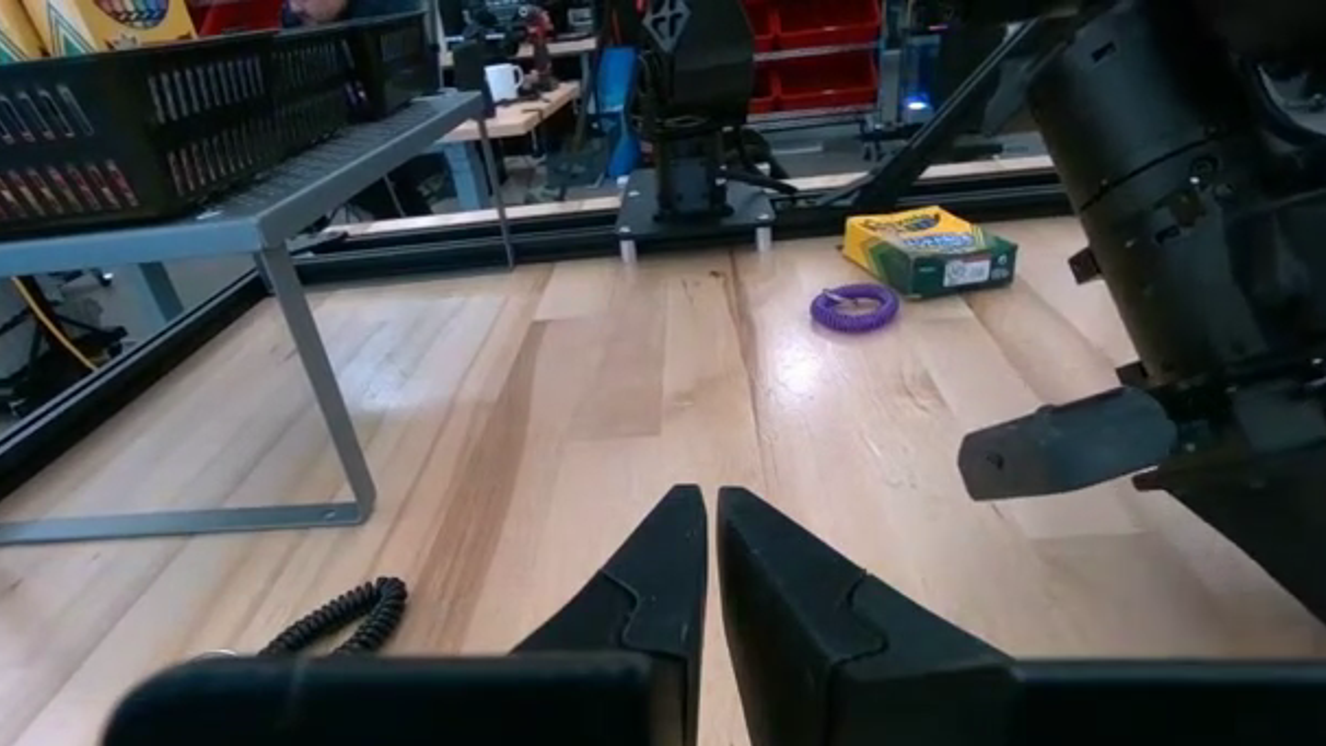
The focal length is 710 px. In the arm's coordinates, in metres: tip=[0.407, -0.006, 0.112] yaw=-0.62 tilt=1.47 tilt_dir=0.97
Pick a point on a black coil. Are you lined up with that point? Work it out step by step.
Black coil: at (375, 602)
Going straight down, the gripper lands: below the picture
Offset right in the picture: about -0.126 m
Offset up in the picture: about 0.111 m
Picture right, in the arm's axes = (cos(yaw), sin(yaw)) = (cos(-0.62), sin(-0.62)) = (0.814, -0.581)
Picture up, in the arm's axes = (-sin(yaw), cos(yaw)) = (0.581, 0.814)
Move = offset right * picture right + offset up * picture up = -0.126 * (0.814, -0.581) + 0.111 * (0.581, 0.814) = (-0.038, 0.164) m
Goal = tip + move = (0.407, -0.006) + (-0.038, 0.164) = (0.369, 0.158) m
Distance to move = sqrt((-0.038)^2 + 0.164^2) = 0.168 m
Lined up (within 0.02 m)? 0.168 >= 0.02, so no
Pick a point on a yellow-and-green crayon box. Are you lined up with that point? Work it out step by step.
Yellow-and-green crayon box: at (926, 250)
Going straight down, the gripper lands: below the picture
Offset right in the picture: about 0.157 m
Offset up in the picture: about 0.352 m
Picture right, in the arm's axes = (cos(yaw), sin(yaw)) = (cos(-0.62), sin(-0.62)) = (0.814, -0.581)
Picture up, in the arm's axes = (-sin(yaw), cos(yaw)) = (0.581, 0.814)
Move = offset right * picture right + offset up * picture up = 0.157 * (0.814, -0.581) + 0.352 * (0.581, 0.814) = (0.332, 0.195) m
Goal = tip + move = (0.407, -0.006) + (0.332, 0.195) = (0.739, 0.189) m
Distance to move = sqrt(0.332^2 + 0.195^2) = 0.385 m
Lined up (within 0.02 m)? 0.385 >= 0.02, so no
